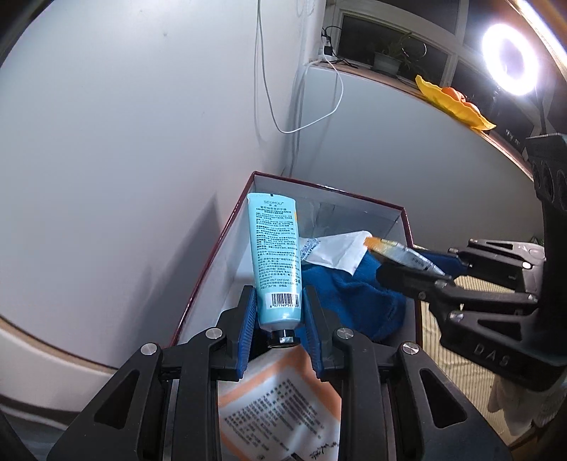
The spot at pixel <234, 143> — depth? Reply in plain English.
Roughly 25 cm from the viewpoint.
For the log: distance between the spot at pixel <287, 72> and the spot at pixel <366, 281>? Reply in plain English.
roughly 42 cm
Depth reading at the spot at pixel <366, 281>? Reply in plain English.
Its depth is about 18 cm.
Please tell me the depth of the spot at pixel <157, 100> as seen from the camera. Reply in plain English.
Maybe 11 cm.
How far from the camera would you say the spot at pixel <224, 92> is? Reply in plain English.
About 18 cm from the camera.
I need the actual distance from the spot at pixel <157, 100> to the spot at pixel <340, 276>, not the on-screen one. Reply in plain English.
I get 20 cm.
